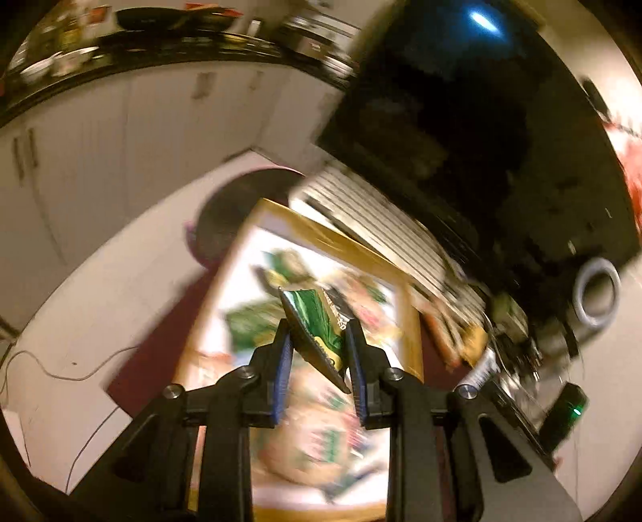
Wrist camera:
Is point column 150, row 282 nearer the camera than point column 277, row 183 is?
no
Which one is farther, camera-wise: point column 443, row 376 or point column 419, row 161?
point column 419, row 161
Please report the distance between the lens and point column 132, row 135. Roughly is fine.
59 centimeters
Okay, point column 364, row 266 versus point column 456, row 291: which one's closer to the camera?
point column 364, row 266
Distance from point column 277, row 183 to point column 443, row 376? Roughly is fine.
59 centimeters
Compute the norm of the vector from point column 150, row 282 to point column 419, row 161. Roughly is fine.
102 centimeters
